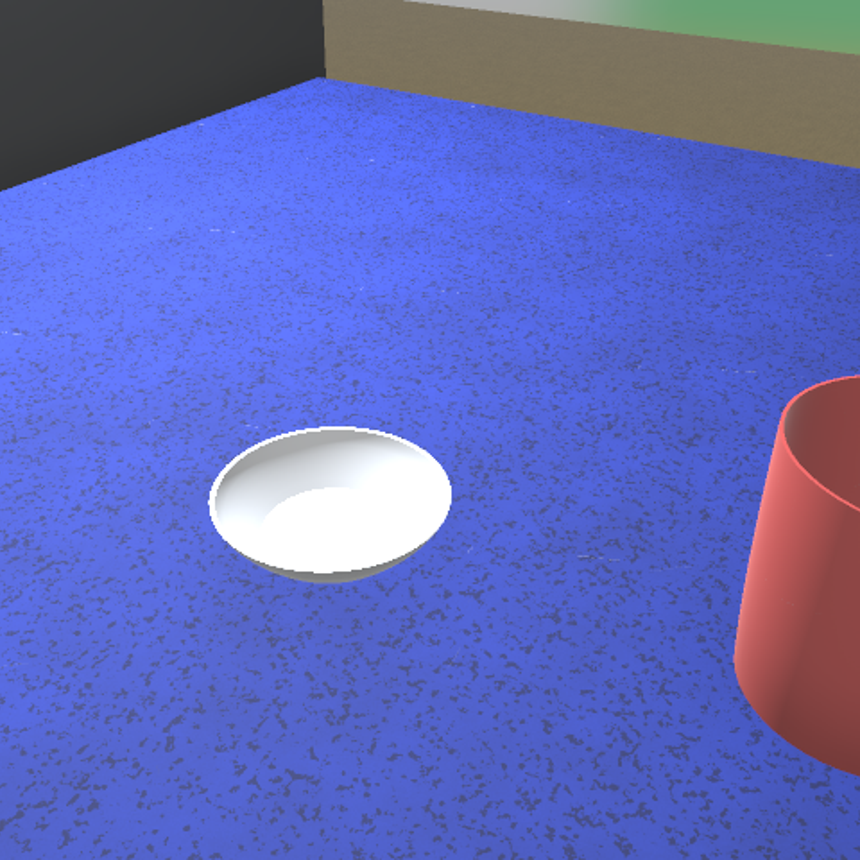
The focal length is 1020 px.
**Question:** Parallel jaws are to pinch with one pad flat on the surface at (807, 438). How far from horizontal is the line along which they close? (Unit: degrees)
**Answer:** Around 0°.

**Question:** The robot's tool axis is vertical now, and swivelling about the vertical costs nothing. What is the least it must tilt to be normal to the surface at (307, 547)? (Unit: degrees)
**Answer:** Around 0°.

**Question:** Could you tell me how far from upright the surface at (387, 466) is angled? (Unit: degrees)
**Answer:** Around 41°.

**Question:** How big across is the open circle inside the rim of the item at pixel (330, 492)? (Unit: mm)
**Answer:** Around 88 millimeters.

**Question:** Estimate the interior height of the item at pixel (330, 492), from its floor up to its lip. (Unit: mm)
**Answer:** Around 19 millimeters.

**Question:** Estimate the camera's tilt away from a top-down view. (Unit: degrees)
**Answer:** Around 57°.

